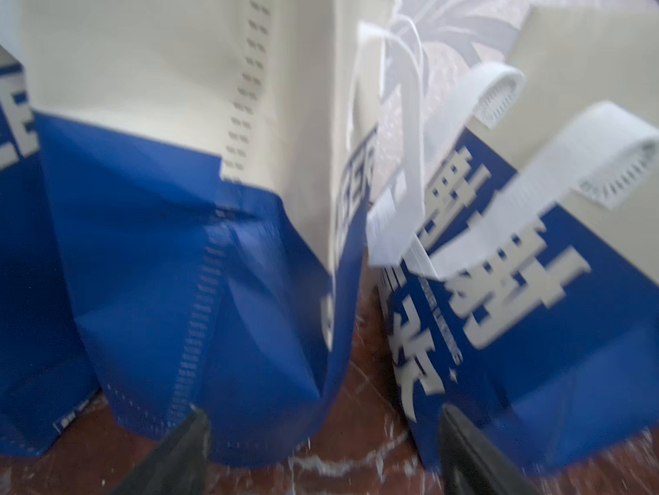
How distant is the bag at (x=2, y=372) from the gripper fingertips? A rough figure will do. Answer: The bag at (x=2, y=372) is 0.15 meters away.
